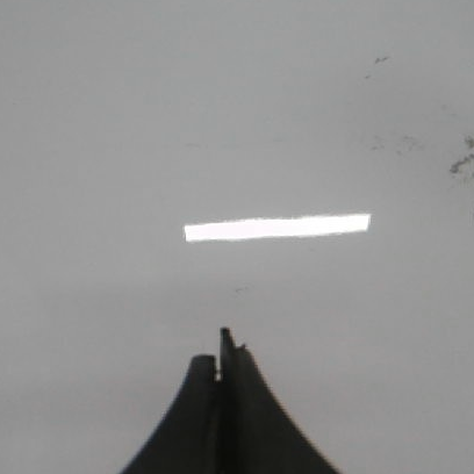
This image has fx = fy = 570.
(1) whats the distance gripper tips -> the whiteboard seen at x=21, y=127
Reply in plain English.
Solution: That's about 323 mm.
